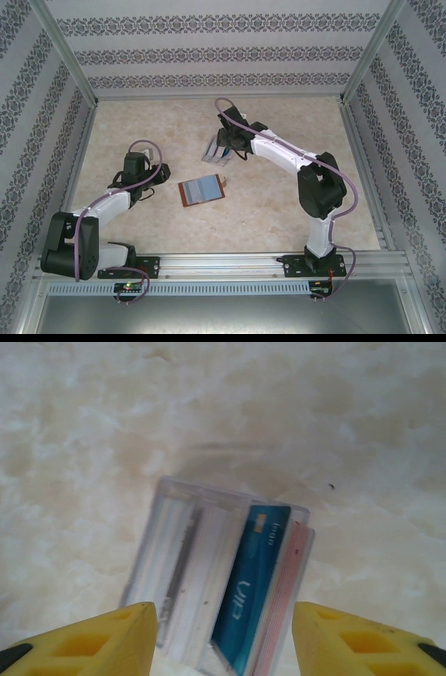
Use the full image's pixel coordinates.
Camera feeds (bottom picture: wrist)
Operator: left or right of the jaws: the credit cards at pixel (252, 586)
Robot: right
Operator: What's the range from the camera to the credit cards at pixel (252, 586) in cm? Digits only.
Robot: 14.3
